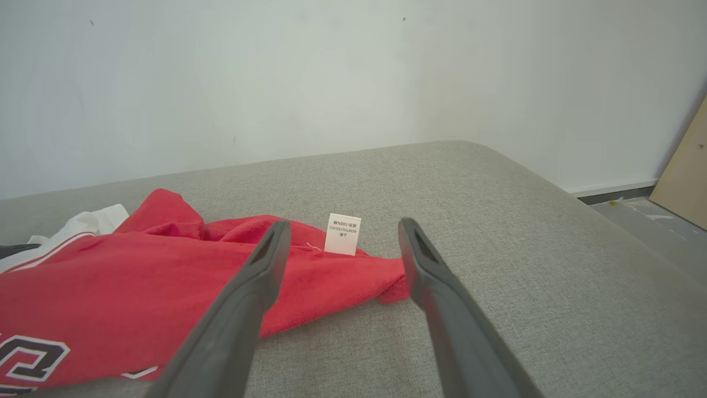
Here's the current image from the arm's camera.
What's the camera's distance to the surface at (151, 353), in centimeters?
16.1 centimeters
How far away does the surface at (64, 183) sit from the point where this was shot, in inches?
22.7 inches
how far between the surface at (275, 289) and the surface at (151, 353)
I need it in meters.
0.136 meters
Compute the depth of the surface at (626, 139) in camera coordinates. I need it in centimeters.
76.1 centimeters
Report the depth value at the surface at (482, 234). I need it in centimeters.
26.4 centimeters
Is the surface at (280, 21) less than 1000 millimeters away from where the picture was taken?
yes
